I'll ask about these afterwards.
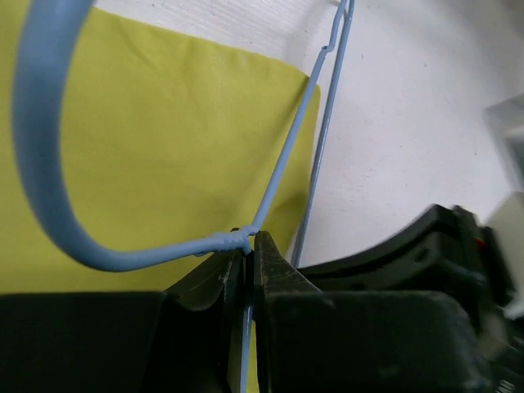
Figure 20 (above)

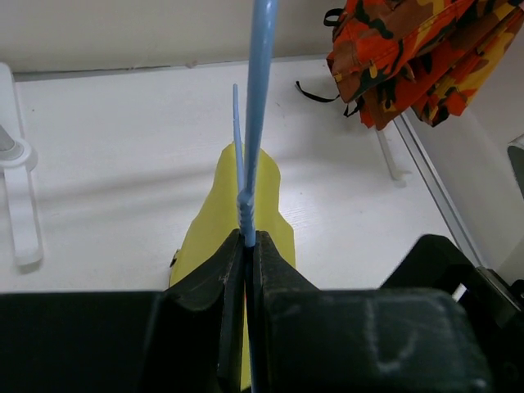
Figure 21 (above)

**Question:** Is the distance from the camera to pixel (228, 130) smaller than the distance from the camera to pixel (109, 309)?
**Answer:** No

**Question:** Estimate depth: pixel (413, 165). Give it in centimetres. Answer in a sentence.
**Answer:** The distance between the lens and pixel (413, 165) is 69.0cm.

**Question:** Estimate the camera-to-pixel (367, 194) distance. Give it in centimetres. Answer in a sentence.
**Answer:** From the viewpoint of this photo, pixel (367, 194) is 63.8cm away.

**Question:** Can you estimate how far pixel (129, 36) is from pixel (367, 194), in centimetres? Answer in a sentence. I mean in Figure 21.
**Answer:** Going straight from pixel (367, 194) to pixel (129, 36) covers 54.4cm.

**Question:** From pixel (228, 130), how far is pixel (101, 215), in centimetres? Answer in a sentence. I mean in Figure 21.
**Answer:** Measured point to point, pixel (228, 130) and pixel (101, 215) are 27.6cm apart.

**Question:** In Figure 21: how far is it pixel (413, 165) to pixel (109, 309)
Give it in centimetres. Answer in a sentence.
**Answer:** The actual distance between pixel (413, 165) and pixel (109, 309) is close to 74.5cm.

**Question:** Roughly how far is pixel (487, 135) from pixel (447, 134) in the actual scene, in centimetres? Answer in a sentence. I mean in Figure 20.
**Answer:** Pixel (487, 135) and pixel (447, 134) are 8.1cm apart.

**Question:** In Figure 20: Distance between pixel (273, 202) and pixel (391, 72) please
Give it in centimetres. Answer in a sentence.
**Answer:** A string stretched from pixel (273, 202) to pixel (391, 72) would measure 17.0cm.

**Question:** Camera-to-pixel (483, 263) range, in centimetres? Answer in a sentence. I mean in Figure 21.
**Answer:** Looking through the camera, pixel (483, 263) is about 65.1cm away.

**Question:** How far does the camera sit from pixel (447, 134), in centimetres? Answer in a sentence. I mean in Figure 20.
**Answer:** Seen from the camera, pixel (447, 134) lies at a depth of 32.7cm.

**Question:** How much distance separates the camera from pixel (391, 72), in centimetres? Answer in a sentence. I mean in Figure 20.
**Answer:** Pixel (391, 72) has a depth from the camera of 28.1cm.

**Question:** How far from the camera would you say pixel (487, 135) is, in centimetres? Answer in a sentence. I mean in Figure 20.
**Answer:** The range from the camera to pixel (487, 135) is 36.8cm.

